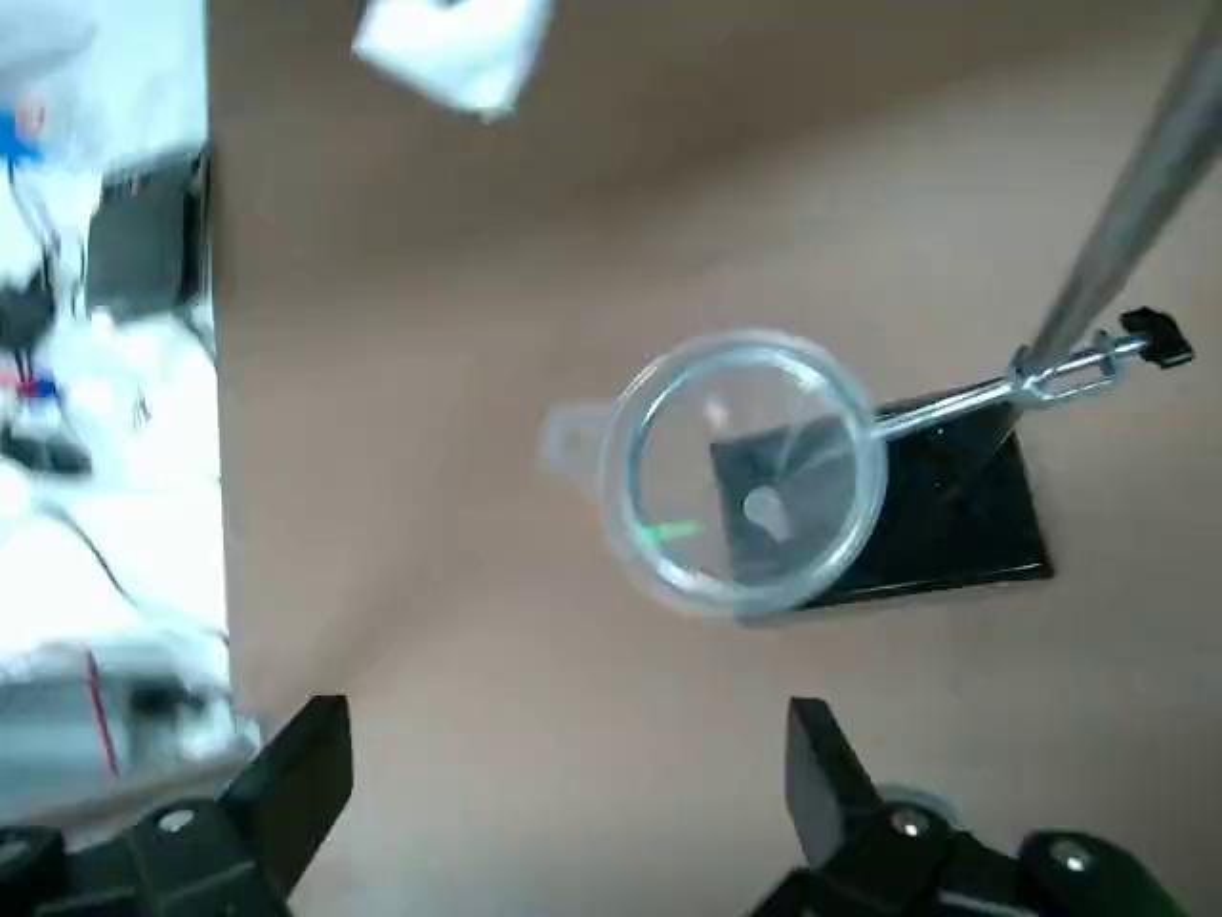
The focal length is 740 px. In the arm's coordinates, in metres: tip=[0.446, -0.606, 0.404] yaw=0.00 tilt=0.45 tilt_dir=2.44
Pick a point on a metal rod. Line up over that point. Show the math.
Metal rod: pixel (1177, 151)
Where the gripper would land: (808, 622)
Offset right in the picture ≈ 0.106 m
Offset up in the picture ≈ 0.086 m
Picture right, in the arm's axes = (cos(yaw), sin(yaw)) = (cos(0.00), sin(0.00)) = (1.000, 0.000)
Picture up, in the arm's axes = (-sin(yaw), cos(yaw)) = (0.000, 1.000)
Move = offset right × picture right + offset up × picture up = 0.106 × (1.000, 0.000) + 0.086 × (0.000, 1.000) = (0.106, 0.086) m
Target = tip + move = (0.446, -0.606) + (0.106, 0.086) = (0.552, -0.520) m
Distance to move = √(0.106² + 0.086²) = 0.136 m
Already lined up (within 0.02 m)? 0.136 ≥ 0.02, so no
